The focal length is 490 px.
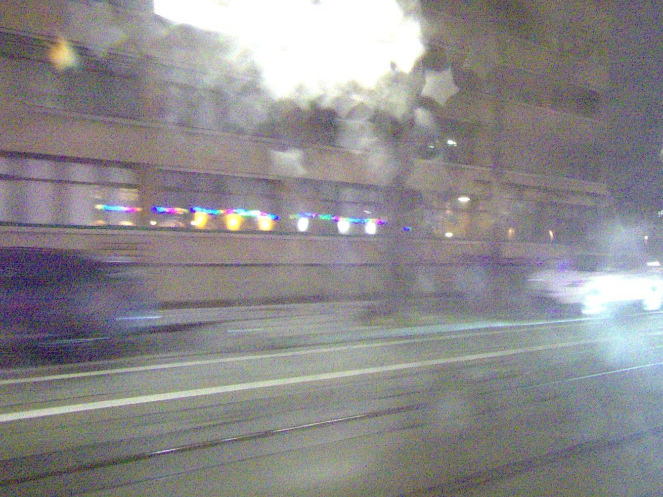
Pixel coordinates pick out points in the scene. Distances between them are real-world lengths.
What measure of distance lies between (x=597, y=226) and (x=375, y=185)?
18.3 metres

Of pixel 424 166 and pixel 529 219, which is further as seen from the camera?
pixel 529 219

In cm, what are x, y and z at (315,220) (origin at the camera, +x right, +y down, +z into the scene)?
(-74, -131, 2399)

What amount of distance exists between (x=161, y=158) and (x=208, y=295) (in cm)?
1009

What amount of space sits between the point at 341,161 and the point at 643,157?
1359 cm

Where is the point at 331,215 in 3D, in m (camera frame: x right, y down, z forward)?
(0.03, -1.62, 24.55)

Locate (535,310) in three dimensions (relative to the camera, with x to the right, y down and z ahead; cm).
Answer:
(531, 156, 1219)

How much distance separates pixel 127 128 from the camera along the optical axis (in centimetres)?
2028

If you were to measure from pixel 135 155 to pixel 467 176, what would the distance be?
56.8 ft

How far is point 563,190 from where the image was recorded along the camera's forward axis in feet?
103

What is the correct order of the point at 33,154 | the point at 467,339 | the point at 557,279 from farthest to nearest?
the point at 33,154, the point at 557,279, the point at 467,339

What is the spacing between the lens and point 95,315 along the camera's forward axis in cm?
733

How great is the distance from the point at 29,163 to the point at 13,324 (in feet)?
48.7

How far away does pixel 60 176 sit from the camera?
64.4 feet

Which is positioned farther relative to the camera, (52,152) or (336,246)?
(336,246)

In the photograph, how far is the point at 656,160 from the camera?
14617mm

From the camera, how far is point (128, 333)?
7.71 metres

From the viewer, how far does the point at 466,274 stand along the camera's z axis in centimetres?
1623

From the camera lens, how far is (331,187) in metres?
24.6

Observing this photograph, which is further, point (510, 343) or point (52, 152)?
point (52, 152)

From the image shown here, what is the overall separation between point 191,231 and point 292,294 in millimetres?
9251

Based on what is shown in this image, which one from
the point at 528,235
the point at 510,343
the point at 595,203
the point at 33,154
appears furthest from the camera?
the point at 595,203

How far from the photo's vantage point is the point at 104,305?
7.38 metres
